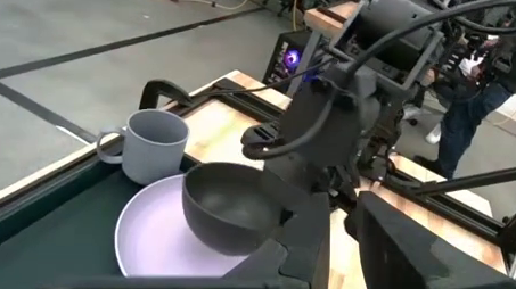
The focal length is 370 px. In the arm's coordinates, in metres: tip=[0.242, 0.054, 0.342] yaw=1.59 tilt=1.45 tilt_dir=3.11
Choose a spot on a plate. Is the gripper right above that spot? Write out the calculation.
Plate: pixel (157, 244)
Where the gripper would land: below the image
Error right in the image ≈ -0.092 m
Error up in the image ≈ 0.272 m
Image right, in the arm's axes = (cos(yaw), sin(yaw)) = (cos(1.59), sin(1.59)) = (-0.019, 1.000)
Image up, in the arm's axes = (-sin(yaw), cos(yaw)) = (-1.000, -0.019)
Move = error right · image right + error up · image up = -0.092 · (-0.019, 1.000) + 0.272 · (-1.000, -0.019) = (-0.270, -0.097) m
Target = tip + move = (0.242, 0.054) + (-0.270, -0.097) = (-0.028, -0.043) m
Distance to move = √((-0.270)² + (-0.097)²) = 0.287 m
Lined up (within 0.02 m)? 0.287 ≥ 0.02, so no
